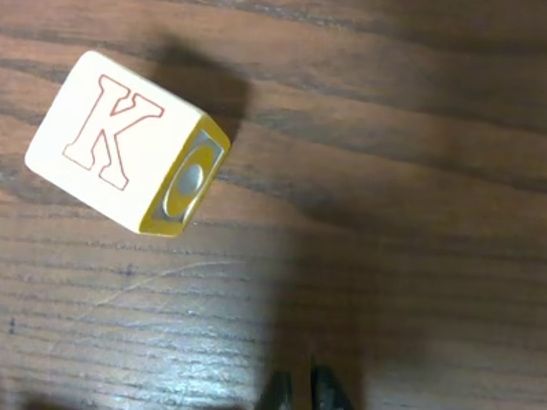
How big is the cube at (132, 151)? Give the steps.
True span ≈ 4.0 cm
Opposite edges: (50, 105), (205, 192)
Apparent span = √((205 − 50)² + (192 − 105)²) = 178 px
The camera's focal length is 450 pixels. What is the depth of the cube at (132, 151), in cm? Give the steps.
Depth = focal length × true span / apparent span = 450 × 4.0 / 178 = 10.1 cm
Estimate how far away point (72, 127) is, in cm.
9.4
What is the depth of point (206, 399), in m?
0.122
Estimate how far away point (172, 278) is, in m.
0.123
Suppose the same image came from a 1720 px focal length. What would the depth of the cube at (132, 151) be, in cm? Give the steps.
Depth = focal length × true span / apparent span = 1720 × 4.0 / 178 = 38.7 cm
